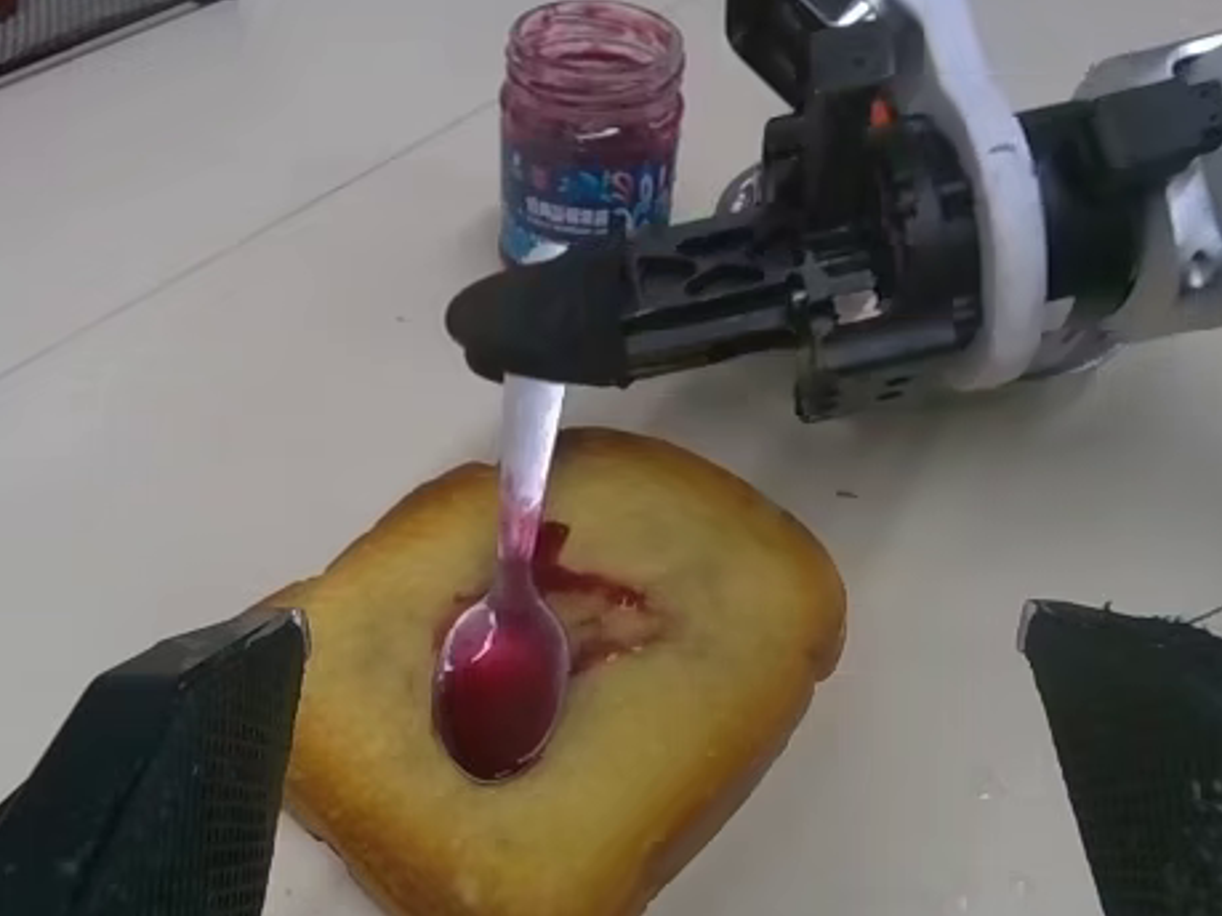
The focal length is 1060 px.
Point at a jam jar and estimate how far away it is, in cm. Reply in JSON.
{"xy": [592, 97], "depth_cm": 29.8}
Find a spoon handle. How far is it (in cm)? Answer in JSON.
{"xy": [533, 403], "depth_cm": 24.0}
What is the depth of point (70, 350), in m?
0.320
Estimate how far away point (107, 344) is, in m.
0.322
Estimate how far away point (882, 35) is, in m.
0.189
